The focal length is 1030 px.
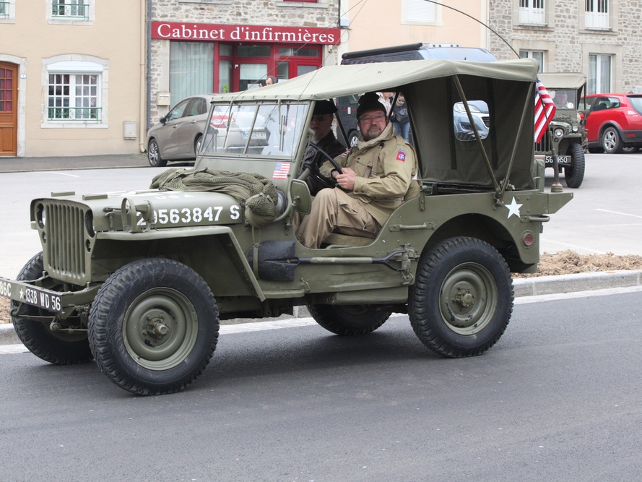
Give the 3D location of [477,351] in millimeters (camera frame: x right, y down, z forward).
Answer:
(1120, 789, 7351)

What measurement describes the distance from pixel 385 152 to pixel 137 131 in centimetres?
2151

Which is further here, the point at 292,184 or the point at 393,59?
the point at 393,59

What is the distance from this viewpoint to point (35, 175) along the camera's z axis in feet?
68.7

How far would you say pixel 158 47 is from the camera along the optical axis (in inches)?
1093

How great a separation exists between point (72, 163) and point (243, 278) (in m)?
18.7

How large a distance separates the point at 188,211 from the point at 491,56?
38.7 ft

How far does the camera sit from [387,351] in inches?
299

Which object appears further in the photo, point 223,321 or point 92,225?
point 223,321

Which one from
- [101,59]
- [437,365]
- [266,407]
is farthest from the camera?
[101,59]

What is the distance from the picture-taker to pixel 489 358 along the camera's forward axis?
24.0ft

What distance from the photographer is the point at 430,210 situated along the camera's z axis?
7084 millimetres

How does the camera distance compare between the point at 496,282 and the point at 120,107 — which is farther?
the point at 120,107

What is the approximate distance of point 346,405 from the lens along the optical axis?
603cm

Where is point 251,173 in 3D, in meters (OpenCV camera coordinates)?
(-0.46, -0.45, 6.82)

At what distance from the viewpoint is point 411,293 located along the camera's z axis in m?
7.16

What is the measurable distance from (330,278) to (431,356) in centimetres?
115

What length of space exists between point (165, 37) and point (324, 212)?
22.0 m

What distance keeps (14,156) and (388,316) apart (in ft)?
66.6

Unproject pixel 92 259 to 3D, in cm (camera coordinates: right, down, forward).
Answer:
(-135, 11, 608)

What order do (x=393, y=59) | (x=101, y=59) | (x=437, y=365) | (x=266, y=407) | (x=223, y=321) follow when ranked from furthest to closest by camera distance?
(x=101, y=59), (x=393, y=59), (x=223, y=321), (x=437, y=365), (x=266, y=407)

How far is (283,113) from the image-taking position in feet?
22.6

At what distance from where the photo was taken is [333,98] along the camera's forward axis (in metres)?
6.94
